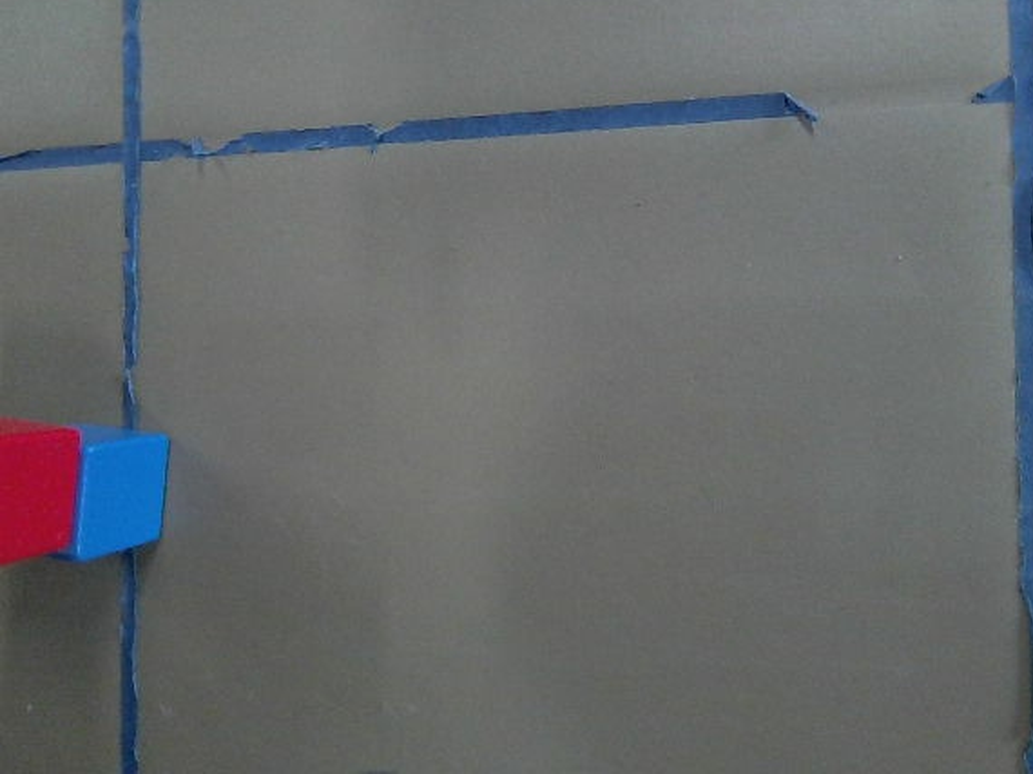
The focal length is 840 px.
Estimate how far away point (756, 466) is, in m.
0.339
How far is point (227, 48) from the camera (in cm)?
39.3
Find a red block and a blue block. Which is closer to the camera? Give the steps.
Red block: at (38, 452), depth ≈ 32.5 cm
Blue block: at (122, 461), depth ≈ 36.6 cm
Depths: 32.5 < 36.6
Closer: red block
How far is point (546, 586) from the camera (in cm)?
35.6
